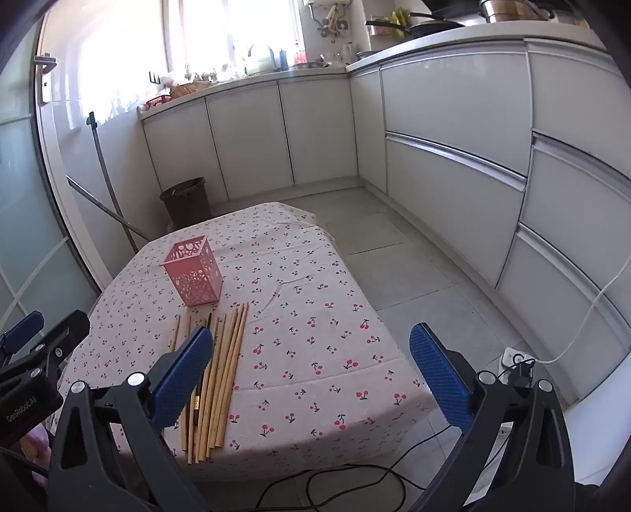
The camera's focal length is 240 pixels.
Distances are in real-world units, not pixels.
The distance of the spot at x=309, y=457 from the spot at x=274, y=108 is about 1.400 m.
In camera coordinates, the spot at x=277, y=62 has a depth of 1.267 m.
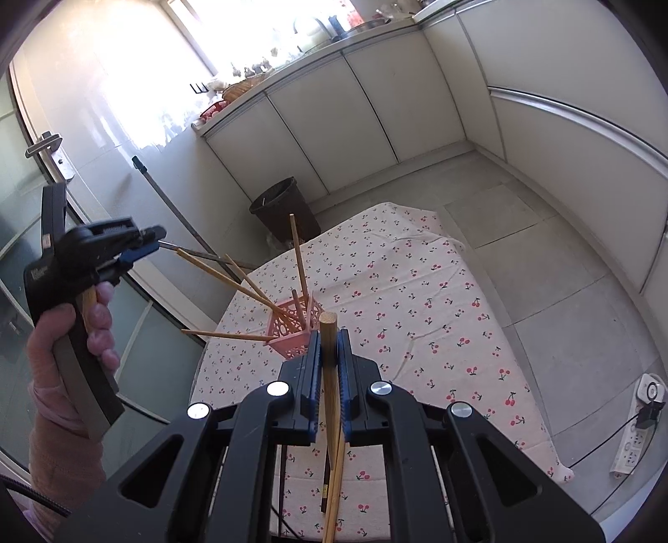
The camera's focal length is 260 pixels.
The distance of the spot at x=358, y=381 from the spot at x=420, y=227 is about 0.533 m.
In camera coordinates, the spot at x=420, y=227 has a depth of 0.555 m.
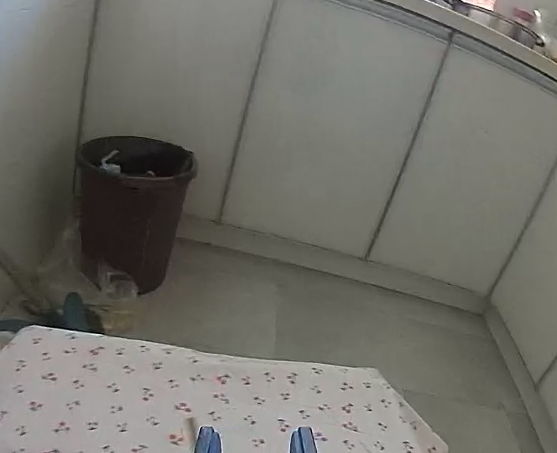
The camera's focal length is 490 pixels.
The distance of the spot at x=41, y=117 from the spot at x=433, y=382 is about 1.047 m.
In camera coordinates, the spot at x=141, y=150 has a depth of 1.086 m.
